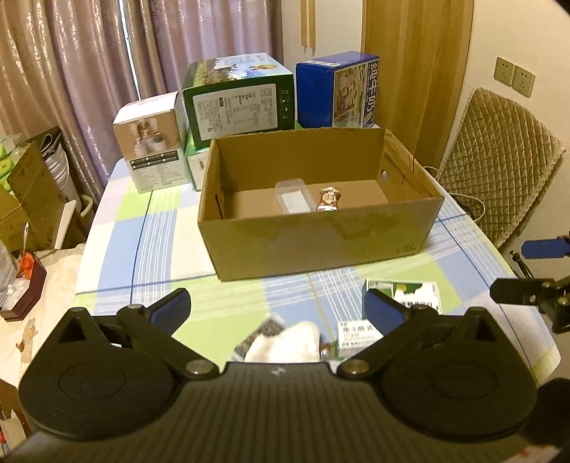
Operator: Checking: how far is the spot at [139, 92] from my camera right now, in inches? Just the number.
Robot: 45.4
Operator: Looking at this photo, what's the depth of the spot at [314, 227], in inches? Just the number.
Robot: 13.0
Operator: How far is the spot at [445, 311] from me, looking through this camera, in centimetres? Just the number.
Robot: 34.1
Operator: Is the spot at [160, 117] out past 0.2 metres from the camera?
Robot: yes
